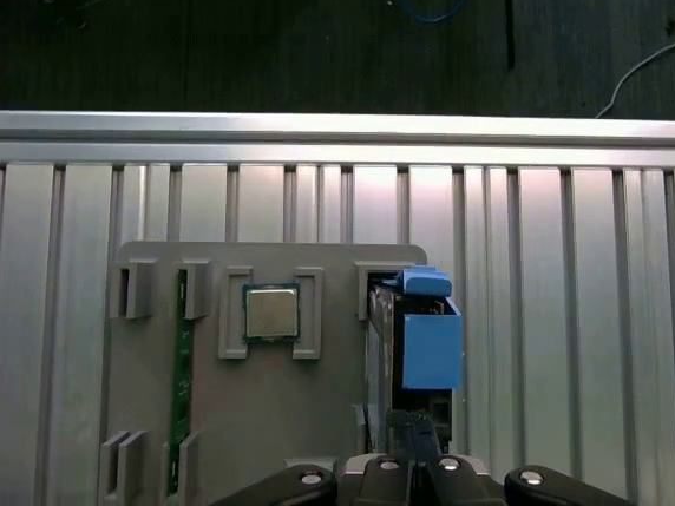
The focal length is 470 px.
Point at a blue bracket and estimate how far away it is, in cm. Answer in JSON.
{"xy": [427, 342], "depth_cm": 16.5}
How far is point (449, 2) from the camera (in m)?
1.202
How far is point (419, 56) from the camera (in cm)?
118.1
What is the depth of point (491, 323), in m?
0.326
